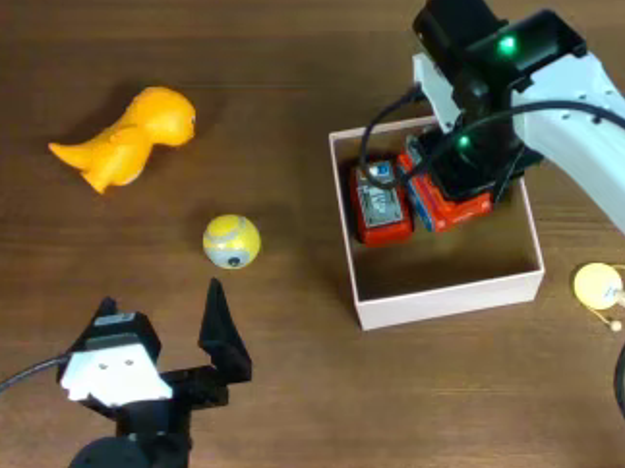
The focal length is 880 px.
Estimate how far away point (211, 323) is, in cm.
71.5
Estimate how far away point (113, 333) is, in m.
0.770
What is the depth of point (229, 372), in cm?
73.6
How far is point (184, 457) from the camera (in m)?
0.689
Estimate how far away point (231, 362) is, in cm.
71.9
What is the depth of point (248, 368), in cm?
74.5
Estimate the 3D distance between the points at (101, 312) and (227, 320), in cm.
10.8
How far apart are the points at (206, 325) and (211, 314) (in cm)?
1.3
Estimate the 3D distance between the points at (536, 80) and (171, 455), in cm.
39.6
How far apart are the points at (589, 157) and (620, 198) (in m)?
0.033
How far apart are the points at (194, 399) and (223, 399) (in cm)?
2.3
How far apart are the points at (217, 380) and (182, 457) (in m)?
0.071
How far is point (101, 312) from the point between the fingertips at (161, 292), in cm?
5.1
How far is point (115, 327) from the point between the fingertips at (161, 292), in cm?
5.2
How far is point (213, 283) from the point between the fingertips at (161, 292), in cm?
5.2
